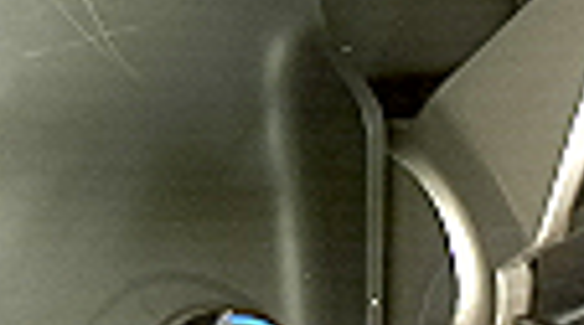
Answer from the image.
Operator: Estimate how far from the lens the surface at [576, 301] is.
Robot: Close to 216mm.
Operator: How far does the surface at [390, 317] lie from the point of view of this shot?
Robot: I'd say 250mm.
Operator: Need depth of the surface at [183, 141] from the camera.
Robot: 221mm.
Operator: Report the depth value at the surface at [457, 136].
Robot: The surface at [457, 136] sits about 205mm away.
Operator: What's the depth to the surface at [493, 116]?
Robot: 199mm.
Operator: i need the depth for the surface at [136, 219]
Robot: About 217mm.
